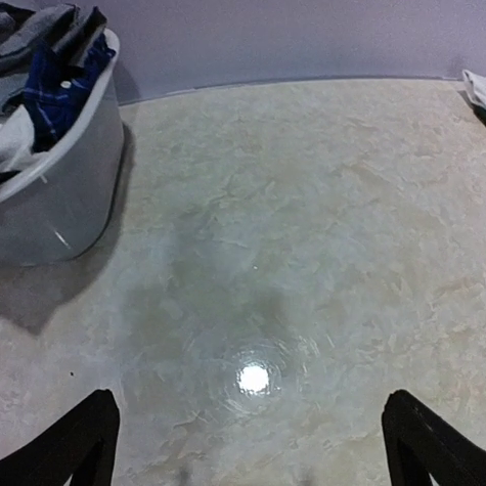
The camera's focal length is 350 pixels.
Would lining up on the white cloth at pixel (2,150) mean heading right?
Nope

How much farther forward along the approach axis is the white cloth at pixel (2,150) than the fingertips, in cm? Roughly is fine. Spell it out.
Fifteen centimetres

